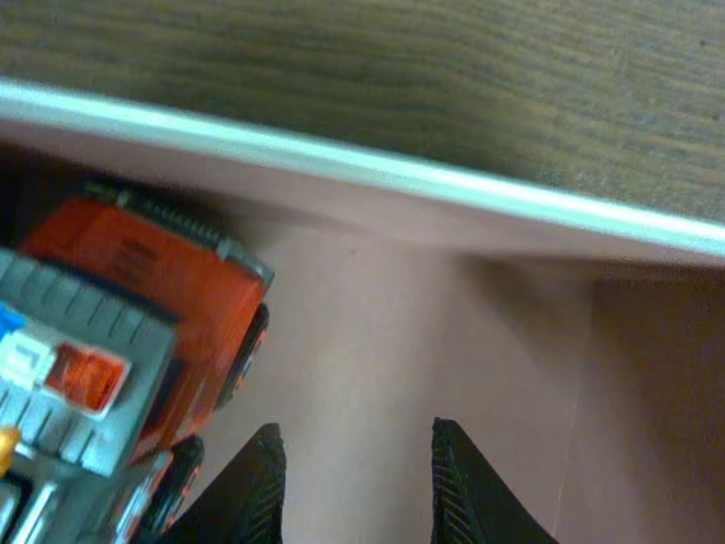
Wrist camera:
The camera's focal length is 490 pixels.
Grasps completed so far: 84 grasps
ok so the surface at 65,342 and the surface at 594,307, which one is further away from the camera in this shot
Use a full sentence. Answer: Out of the surface at 65,342 and the surface at 594,307, the one further from the camera is the surface at 594,307.
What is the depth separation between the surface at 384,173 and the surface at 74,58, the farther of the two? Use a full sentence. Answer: In this image, the surface at 74,58 is behind the surface at 384,173 by roughly 8.1 centimetres.
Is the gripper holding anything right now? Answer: No, the gripper's fingers are open with nothing between them.
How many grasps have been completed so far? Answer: So far, 84 grasps have been completed.
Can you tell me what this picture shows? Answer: A pair of black gripper fingers reaches toward an open compartment with a wood-grain panel and a pale edge, where a toy vehicle sits on the left.
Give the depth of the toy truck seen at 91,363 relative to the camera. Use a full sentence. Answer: The toy truck seen at 91,363 sits 8.4 centimetres from the camera.
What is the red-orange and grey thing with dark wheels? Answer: It looks like a toy vehicle, perhaps a truck or emergency vehicle.
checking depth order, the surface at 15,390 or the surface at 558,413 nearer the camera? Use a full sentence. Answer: In the comparison between the surface at 15,390 and the surface at 558,413, the closer to the camera is the surface at 15,390.
